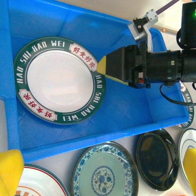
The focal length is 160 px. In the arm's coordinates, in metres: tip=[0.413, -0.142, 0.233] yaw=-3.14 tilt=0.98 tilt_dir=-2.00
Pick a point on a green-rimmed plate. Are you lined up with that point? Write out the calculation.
Green-rimmed plate: at (57, 79)
Where the gripper would land, going straight down: (36, 163)
Error right in the image ≈ 0.014 m
Error up in the image ≈ 0.147 m
Image right, in the arm's axes = (cos(yaw), sin(yaw)) = (cos(-3.14), sin(-3.14)) = (-1.000, -0.002)
Image up, in the arm's axes = (-sin(yaw), cos(yaw)) = (0.002, -1.000)
Move = error right · image right + error up · image up = 0.014 · (-1.000, -0.002) + 0.147 · (0.002, -1.000) = (-0.014, -0.147) m
Goal = tip + move = (0.413, -0.142) + (-0.014, -0.147) = (0.399, -0.289) m
Distance to move = √((-0.014)² + (-0.147)²) = 0.148 m
Lined up (within 0.02 m)? 0.148 ≥ 0.02, so no
